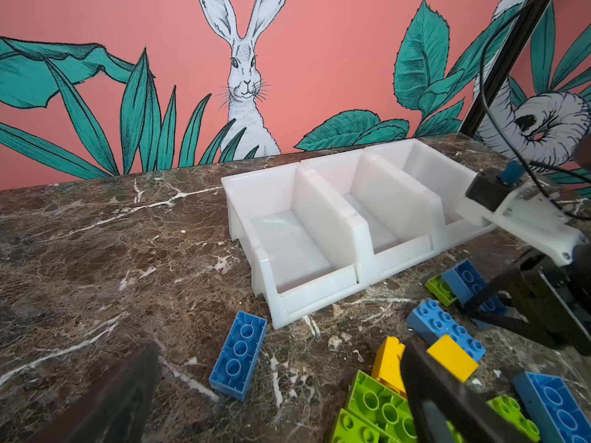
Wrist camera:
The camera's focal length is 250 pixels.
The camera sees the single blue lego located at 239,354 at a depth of 23.5 centimeters.
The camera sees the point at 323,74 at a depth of 51.5 centimeters.
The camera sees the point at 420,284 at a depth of 33.9 centimeters.
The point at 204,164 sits 52.3 centimeters from the camera.
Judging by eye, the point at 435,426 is 8.5 centimeters from the camera.
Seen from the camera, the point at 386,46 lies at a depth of 53.4 centimeters.
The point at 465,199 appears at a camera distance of 27.1 centimeters.
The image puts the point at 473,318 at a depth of 29.3 centimeters.
